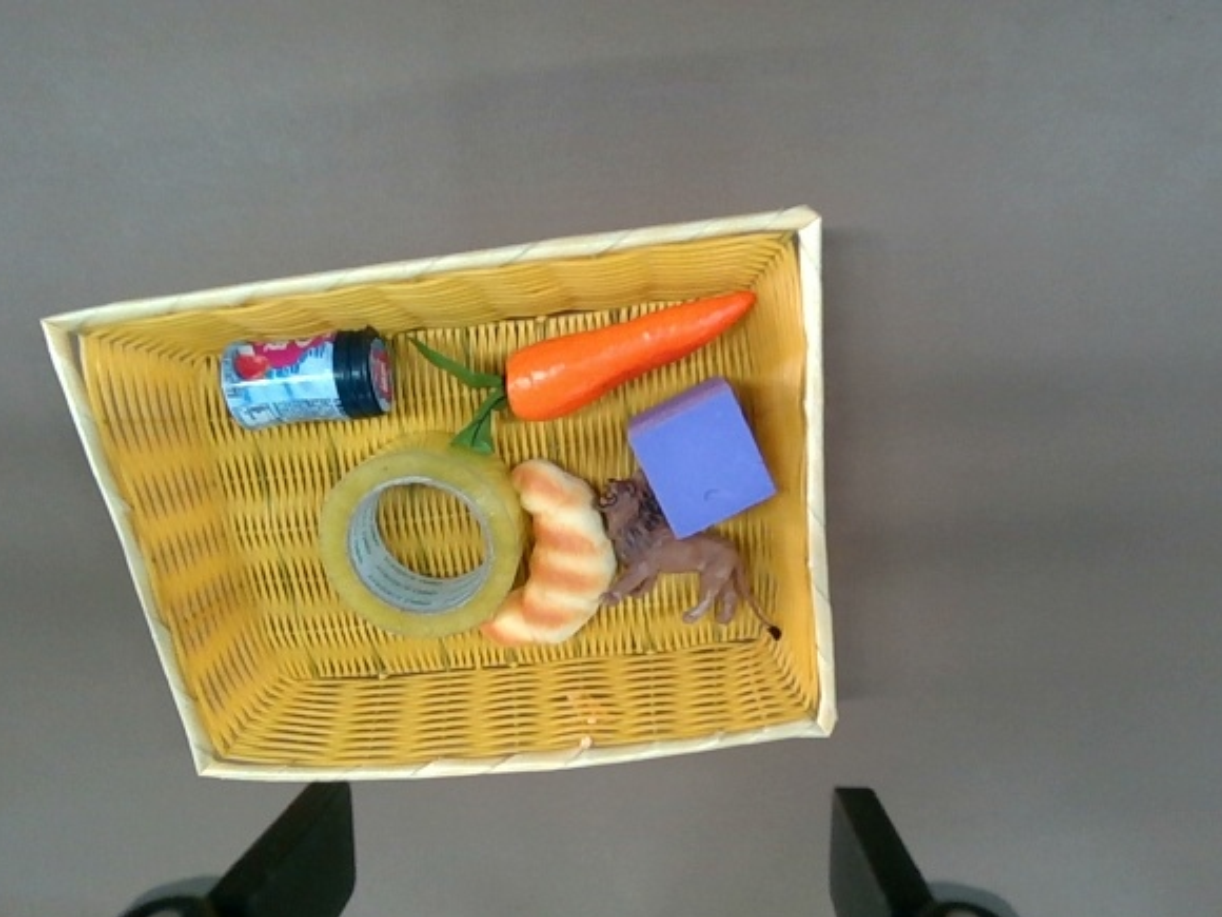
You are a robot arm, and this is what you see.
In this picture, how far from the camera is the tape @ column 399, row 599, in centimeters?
47.1 centimeters.
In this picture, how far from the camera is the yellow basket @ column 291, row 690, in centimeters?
53.1 centimeters.
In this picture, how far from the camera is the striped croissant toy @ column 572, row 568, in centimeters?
46.9 centimeters.
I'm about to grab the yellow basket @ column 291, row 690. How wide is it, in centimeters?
38.2 centimeters.
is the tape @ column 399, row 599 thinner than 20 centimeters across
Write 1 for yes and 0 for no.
1
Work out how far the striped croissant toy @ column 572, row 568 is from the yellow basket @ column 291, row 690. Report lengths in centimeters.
21.7 centimeters.
